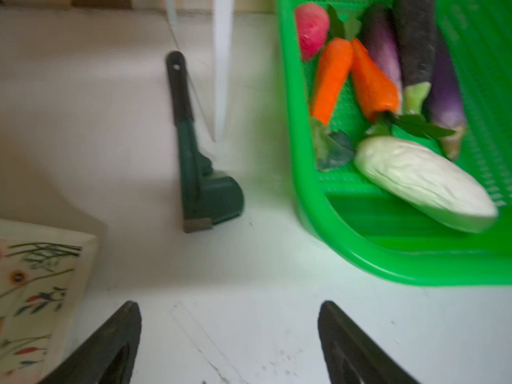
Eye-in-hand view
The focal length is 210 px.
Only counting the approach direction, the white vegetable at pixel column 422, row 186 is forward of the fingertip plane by 4.3 inches.
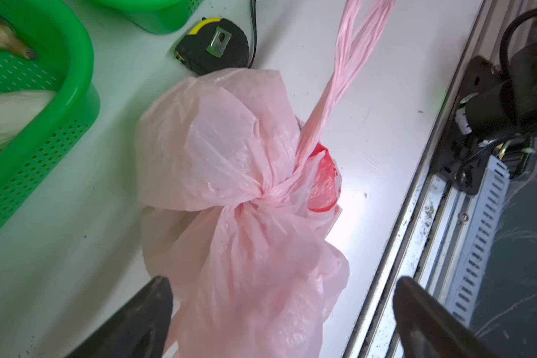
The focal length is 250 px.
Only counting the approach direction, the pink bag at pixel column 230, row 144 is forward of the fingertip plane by 2.8 inches.
